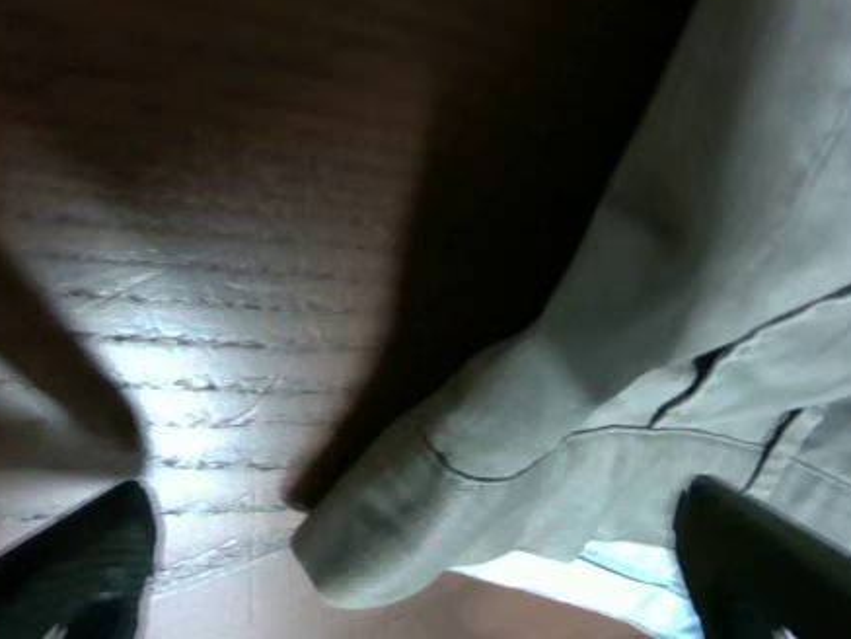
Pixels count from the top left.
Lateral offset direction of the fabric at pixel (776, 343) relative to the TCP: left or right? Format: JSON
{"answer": "right"}

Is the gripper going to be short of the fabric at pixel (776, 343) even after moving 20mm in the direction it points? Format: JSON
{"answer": true}

